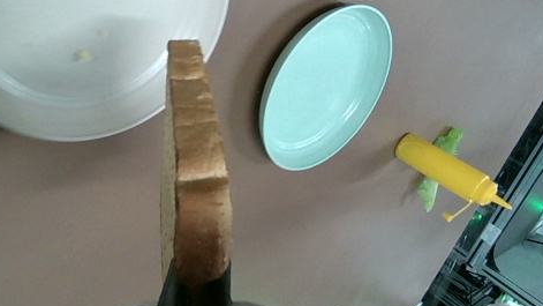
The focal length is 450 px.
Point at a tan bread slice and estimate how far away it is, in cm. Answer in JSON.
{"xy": [198, 168], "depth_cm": 14.0}
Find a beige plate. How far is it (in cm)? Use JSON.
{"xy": [29, 7], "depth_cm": 27.3}
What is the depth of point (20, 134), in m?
0.30
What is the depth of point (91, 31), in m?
0.30
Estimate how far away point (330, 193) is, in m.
0.67
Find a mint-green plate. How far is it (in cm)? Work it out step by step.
Pixel: (327, 86)
Edges: (277, 164), (370, 7)
Size in pixels = √((370 - 277)² + (164 - 7)²) = 182 px
Physical size ≈ 19.6 cm
Depth = focal length · physical size / size in pixels = 450 · 19.6 / 182 = 48.5 cm
